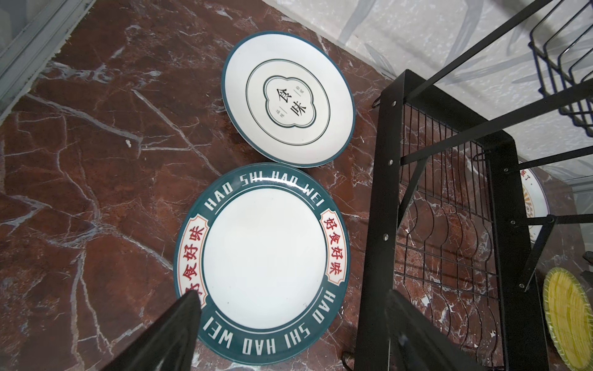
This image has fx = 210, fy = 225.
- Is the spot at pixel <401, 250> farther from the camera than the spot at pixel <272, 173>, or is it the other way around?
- The spot at pixel <401, 250>.
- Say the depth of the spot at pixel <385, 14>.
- 36.1cm.
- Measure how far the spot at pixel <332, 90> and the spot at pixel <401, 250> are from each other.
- 26.4cm.
